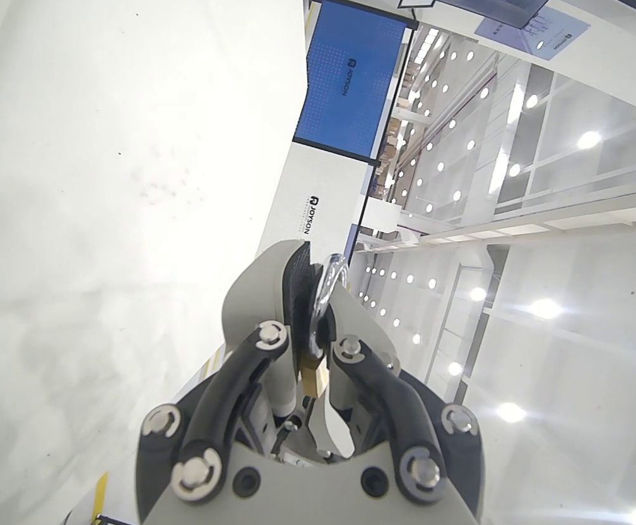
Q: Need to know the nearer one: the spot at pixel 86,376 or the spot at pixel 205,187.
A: the spot at pixel 86,376
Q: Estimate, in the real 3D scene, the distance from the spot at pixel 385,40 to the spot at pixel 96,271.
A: 3.79 metres
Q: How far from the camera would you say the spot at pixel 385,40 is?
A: 3.08 metres
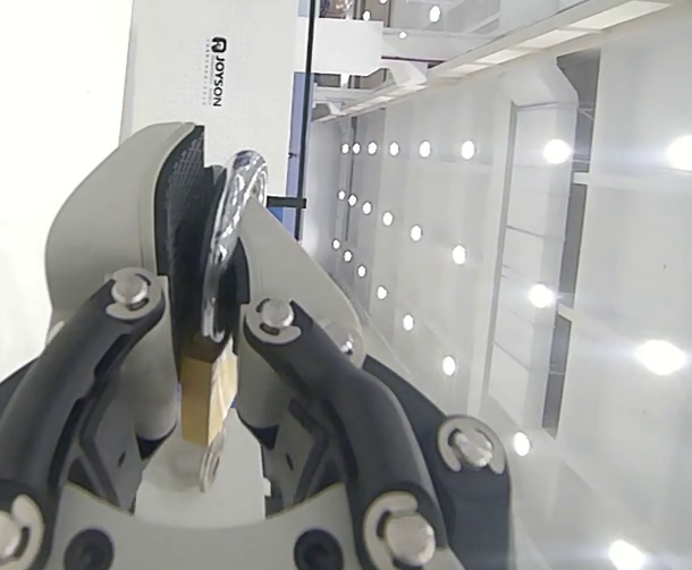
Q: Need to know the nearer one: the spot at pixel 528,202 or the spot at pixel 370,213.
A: the spot at pixel 528,202
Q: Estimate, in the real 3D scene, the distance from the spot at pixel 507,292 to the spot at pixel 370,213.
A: 3.05 metres
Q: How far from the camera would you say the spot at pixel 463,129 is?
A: 9.83 metres
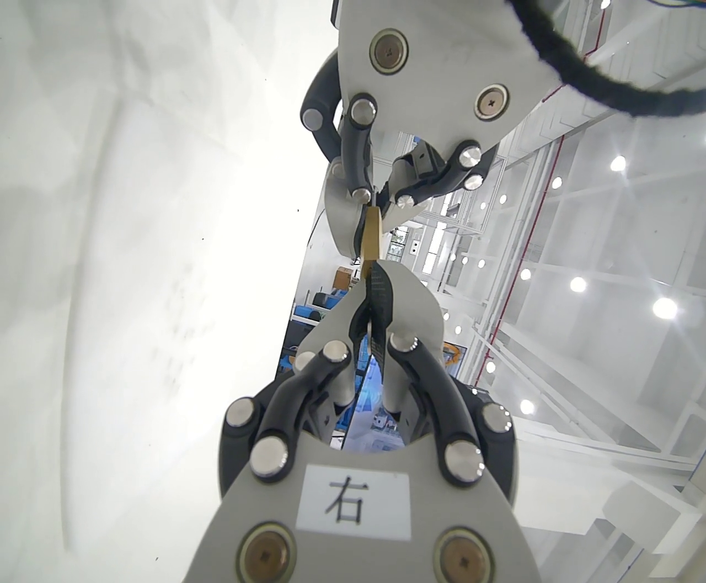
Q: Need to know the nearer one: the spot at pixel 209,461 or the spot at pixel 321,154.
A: the spot at pixel 209,461
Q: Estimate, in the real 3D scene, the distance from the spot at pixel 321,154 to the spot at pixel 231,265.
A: 0.26 metres
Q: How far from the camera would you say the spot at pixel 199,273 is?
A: 0.22 metres
